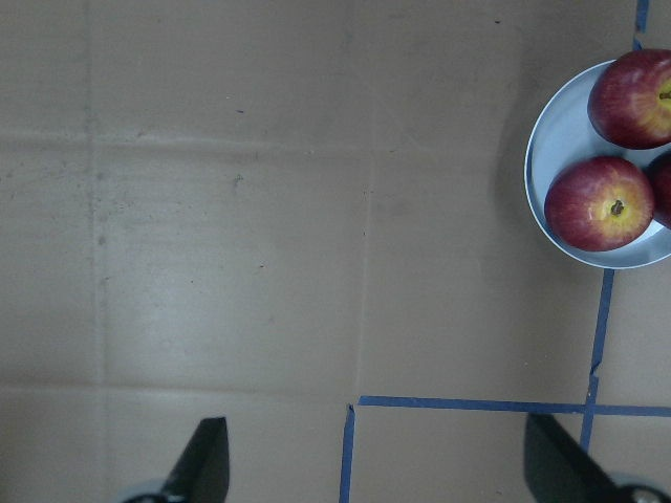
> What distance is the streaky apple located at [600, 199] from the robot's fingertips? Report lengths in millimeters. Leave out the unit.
310
